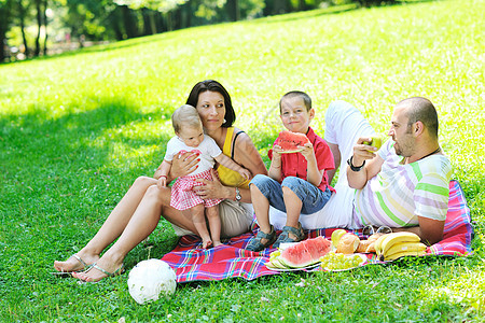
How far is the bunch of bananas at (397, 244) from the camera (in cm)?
367.2
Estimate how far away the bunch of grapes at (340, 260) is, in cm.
373.0
